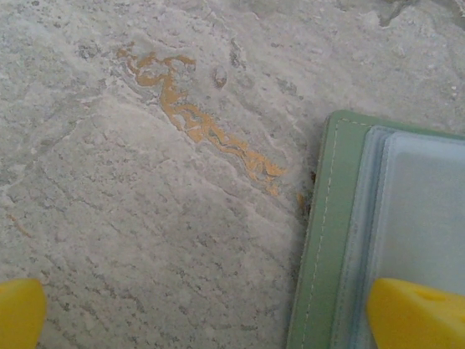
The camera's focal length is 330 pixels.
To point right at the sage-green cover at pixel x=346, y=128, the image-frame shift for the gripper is up.
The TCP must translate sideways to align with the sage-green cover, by 45 millimeters to the right.
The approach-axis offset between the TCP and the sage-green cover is 34 millimeters.
